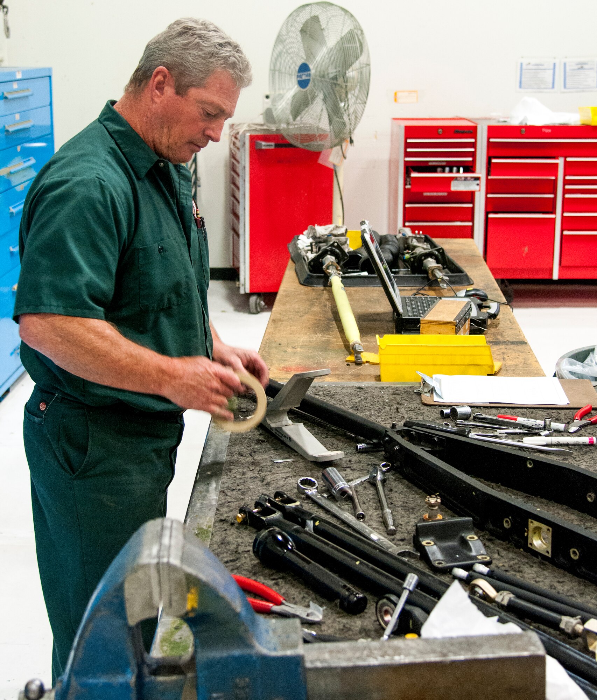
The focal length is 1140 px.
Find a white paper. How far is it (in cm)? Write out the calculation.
Pixel: (500, 390)
Edge pixels: (433, 380), (564, 392)
Span in the image = √((564 - 433)² + (392 - 380)²) = 132 px
Physical span ≈ 29.9 cm
Depth = focal length × physical span / span in the image = 1140 × 29.9 / 132 = 258.2 cm
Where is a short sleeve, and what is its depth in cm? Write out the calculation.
Pixel: (70, 247)
Edge pixels: (56, 312), (86, 177)
Span in the image = √((86 - 56)² + (312 - 177)²) = 138 px
Physical span ≈ 24.9 cm
Depth = focal length × physical span / span in the image = 1140 × 24.9 / 138 = 205.7 cm
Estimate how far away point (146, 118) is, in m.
2.227
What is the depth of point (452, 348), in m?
2.686
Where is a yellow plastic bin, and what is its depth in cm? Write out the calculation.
Pixel: (434, 356)
Edge pixels: (379, 356), (499, 362)
Span in the image = √((499 - 379)² + (362 - 356)²) = 120 px
Physical span ≈ 28.5 cm
Depth = focal length × physical span / span in the image = 1140 × 28.5 / 120 = 270.8 cm
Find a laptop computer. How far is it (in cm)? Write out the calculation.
Pixel: (398, 301)
Edge pixels: (360, 222), (471, 331)
Span in the image = √((471 - 360)² + (331 - 222)²) = 156 px
Physical span ≈ 41.6 cm
Depth = focal length × physical span / span in the image = 1140 × 41.6 / 156 = 304.0 cm
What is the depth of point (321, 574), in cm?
191.8
